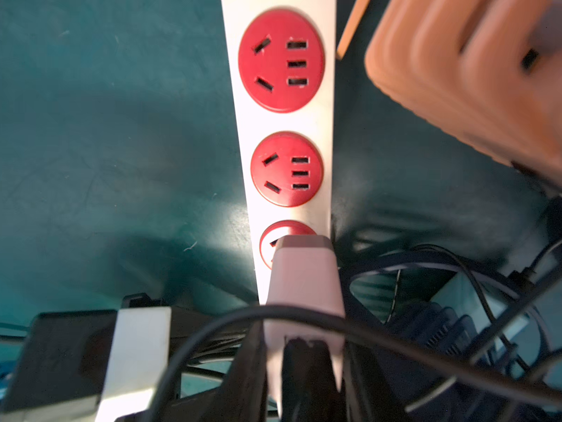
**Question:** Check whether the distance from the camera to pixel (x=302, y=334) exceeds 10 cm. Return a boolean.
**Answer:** False

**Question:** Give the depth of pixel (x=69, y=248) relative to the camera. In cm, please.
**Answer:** 20.2 cm.

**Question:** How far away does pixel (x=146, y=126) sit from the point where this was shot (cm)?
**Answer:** 14.8 cm.

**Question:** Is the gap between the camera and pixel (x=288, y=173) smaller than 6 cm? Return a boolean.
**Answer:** False

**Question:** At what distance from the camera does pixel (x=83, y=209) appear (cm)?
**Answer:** 18.2 cm.

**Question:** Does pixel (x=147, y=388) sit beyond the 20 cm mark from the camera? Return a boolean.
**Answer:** False

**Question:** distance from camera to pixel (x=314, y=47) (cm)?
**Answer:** 9.0 cm.

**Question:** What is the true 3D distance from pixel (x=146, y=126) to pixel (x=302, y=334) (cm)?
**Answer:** 14.2 cm.

